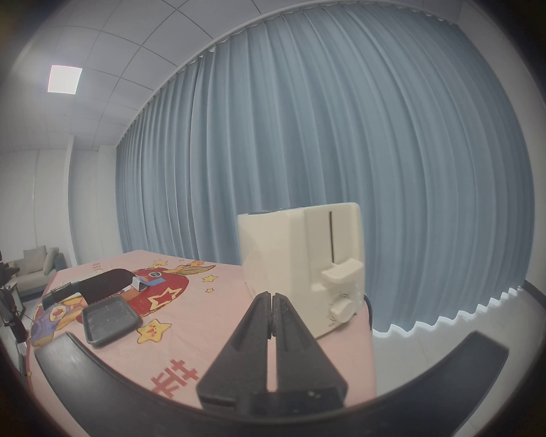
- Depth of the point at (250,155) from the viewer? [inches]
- I'd estimate 36.3 inches.
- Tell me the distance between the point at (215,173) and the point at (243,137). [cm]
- About 35.1 centimetres, straight-line.
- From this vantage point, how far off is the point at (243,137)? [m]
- Roughly 0.935 metres.
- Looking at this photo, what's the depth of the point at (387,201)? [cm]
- 65.7 centimetres or so.
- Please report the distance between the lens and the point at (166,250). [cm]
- 148.1 centimetres.
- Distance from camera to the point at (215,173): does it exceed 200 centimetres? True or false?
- False.
